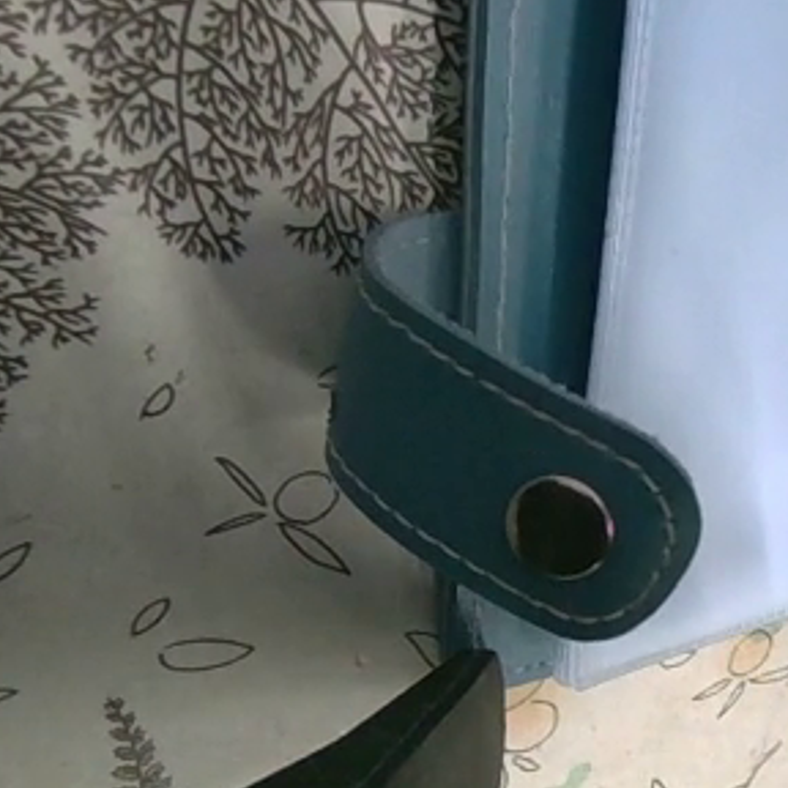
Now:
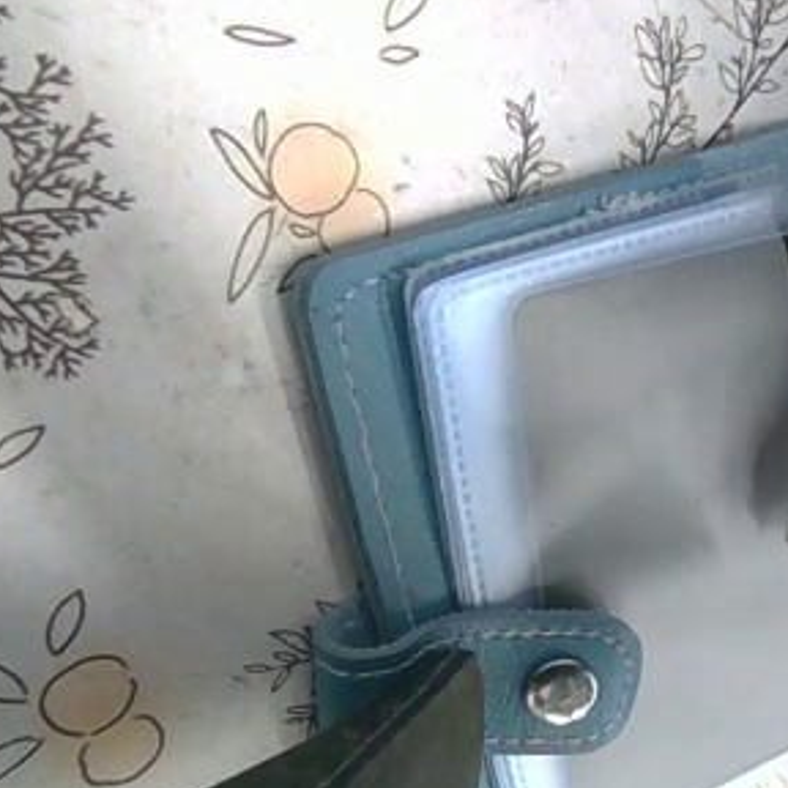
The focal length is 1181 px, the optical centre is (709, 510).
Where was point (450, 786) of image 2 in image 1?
on the gripper
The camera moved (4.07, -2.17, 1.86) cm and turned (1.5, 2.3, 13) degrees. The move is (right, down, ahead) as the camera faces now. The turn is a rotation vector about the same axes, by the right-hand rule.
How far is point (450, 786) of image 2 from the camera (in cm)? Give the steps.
Match in image 1: it moves with the camera, so can't triangulate
Depth by eye: about 12.9 cm
